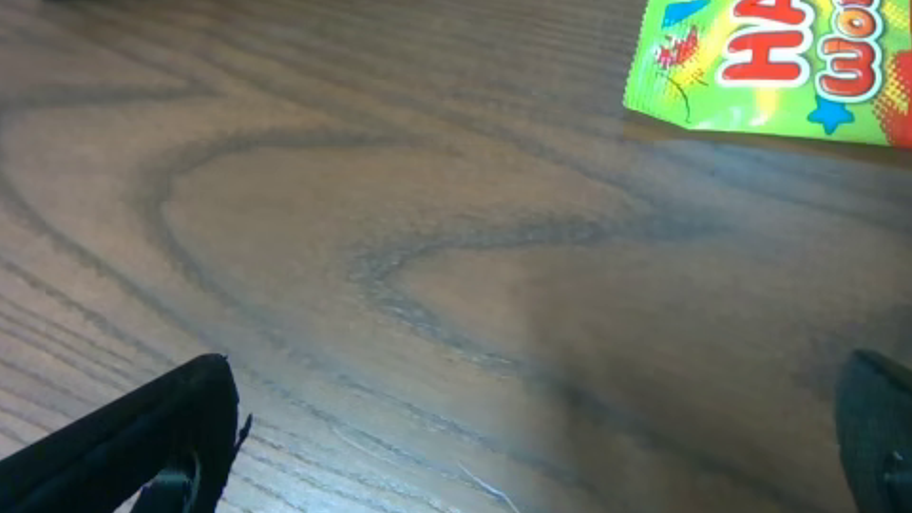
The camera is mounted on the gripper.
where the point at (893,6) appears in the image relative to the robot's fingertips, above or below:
above
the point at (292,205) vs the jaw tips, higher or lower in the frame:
higher
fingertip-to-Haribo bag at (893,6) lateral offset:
11.0 centimeters right
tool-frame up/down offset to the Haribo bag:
4.1 centimeters up
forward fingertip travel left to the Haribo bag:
11.8 centimeters
